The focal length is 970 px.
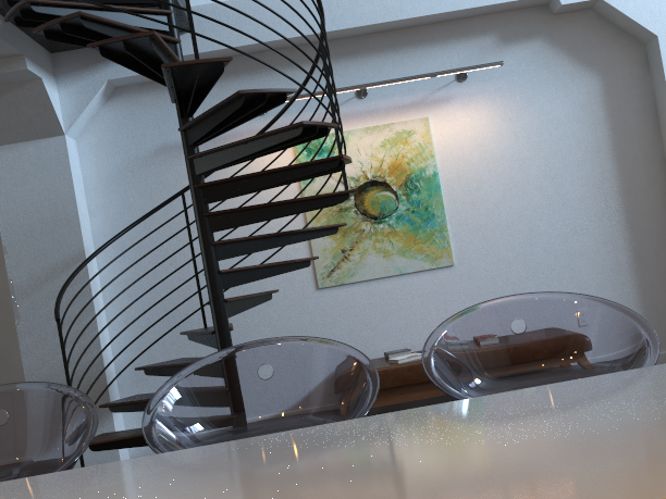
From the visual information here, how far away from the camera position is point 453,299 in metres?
7.64

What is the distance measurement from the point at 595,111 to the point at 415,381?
8.91ft

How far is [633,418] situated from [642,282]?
21.5ft

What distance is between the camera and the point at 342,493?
125cm

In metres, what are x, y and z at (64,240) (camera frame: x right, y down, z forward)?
(-2.02, -0.07, 7.37)

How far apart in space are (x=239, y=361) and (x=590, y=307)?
861mm

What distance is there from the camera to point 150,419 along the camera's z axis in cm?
213

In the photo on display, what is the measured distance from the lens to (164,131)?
7.69m

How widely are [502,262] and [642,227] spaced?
1.16 meters

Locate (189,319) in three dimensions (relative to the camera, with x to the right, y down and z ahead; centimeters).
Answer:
(-113, 55, 765)

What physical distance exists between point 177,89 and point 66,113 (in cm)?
193

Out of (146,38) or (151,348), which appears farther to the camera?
(151,348)

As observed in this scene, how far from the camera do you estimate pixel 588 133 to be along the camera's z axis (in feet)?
25.2

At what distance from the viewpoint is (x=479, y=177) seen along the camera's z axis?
7.66m

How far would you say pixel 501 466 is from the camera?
1.24 m

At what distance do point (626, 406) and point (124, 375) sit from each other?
6.53 meters

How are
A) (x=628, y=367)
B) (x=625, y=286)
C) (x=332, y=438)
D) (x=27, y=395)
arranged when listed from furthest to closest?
(x=625, y=286) → (x=27, y=395) → (x=628, y=367) → (x=332, y=438)

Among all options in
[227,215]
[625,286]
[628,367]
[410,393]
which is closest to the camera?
[628,367]

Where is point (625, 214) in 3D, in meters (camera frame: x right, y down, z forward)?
(2.34, -0.28, 7.65)

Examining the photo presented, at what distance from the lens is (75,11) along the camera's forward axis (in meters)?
5.74

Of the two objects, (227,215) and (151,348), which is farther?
(151,348)

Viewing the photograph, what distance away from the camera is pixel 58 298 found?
612 centimetres

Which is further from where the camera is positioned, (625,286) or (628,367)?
(625,286)
